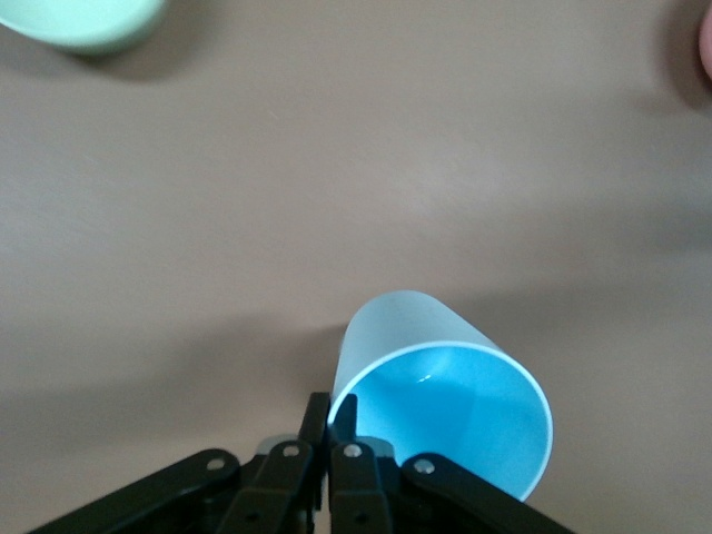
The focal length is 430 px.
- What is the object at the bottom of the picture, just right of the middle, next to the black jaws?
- It is a light blue cup lying tilted with its open end facing the camera.
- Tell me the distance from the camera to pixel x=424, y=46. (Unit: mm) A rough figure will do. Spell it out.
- three hundred eighty-two millimetres
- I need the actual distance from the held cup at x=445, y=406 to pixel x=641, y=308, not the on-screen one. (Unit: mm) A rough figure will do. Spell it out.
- three hundred forty-six millimetres
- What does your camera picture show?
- It shows black gripper fingers at the rim of a blue cup over a plain greyish surface, with parts of a mint green object and a pink object at the upper edges.
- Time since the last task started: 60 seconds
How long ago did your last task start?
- My last task started 60 seconds ago.
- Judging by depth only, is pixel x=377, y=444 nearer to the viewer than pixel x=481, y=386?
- yep
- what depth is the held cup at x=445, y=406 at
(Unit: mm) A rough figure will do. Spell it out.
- two hundred two millimetres
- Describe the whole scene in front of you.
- I'm looking at a plain greyish-beige surface with soft shadows across it. My black gripper fingers are at the bottom, holding the rim of a light blue cup. Part of a mint green rounded object shows in the top left corner, and a sliver of something pink is at the top right edge.
